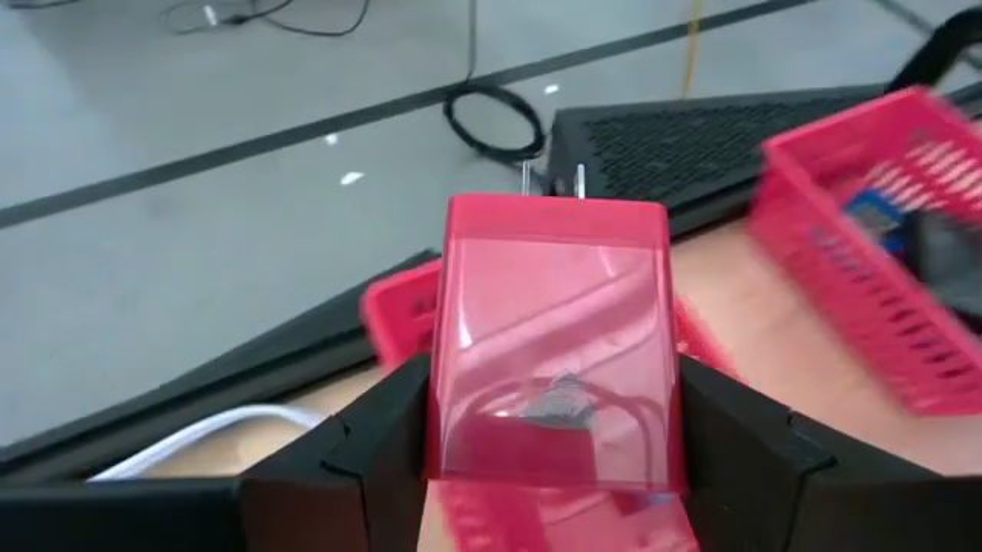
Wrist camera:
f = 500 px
the red block breadth (centimeters)	4.5
the red block depth estimate (centimeters)	9.4
